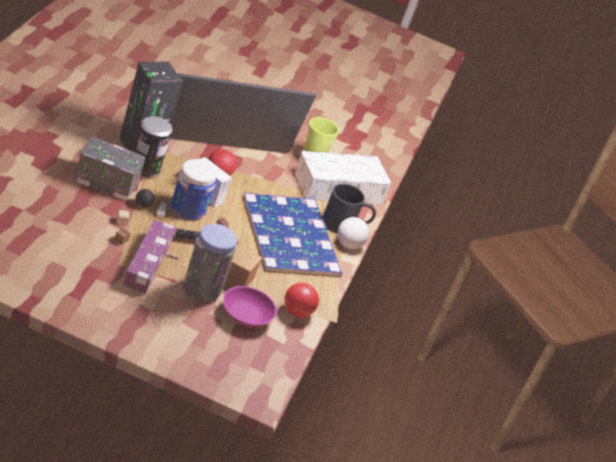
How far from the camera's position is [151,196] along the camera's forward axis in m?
2.654

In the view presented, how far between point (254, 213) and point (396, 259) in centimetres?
163.5

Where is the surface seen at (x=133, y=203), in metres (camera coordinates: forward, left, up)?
(2.674, 0.364, 0.057)

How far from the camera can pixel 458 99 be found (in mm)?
5329

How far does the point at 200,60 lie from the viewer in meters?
3.204

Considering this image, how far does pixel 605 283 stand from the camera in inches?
147.47

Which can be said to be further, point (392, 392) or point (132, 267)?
point (392, 392)

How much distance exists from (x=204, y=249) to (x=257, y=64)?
0.969 metres

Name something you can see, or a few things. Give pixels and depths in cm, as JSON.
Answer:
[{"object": "laptop", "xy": [239, 114], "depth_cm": 285.7}, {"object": "box", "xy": [339, 170], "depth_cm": 288.2}]

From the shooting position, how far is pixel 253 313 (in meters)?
2.509

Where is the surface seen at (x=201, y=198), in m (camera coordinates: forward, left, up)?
(2.651, 0.220, 0.067)

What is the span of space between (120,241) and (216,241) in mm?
238

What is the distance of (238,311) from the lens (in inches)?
98.43

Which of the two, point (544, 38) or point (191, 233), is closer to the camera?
point (191, 233)

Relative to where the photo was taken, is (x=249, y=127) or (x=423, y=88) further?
(x=423, y=88)

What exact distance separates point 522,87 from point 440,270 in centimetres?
153.0

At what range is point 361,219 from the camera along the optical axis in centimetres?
287.0

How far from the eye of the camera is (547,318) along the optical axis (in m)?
3.528
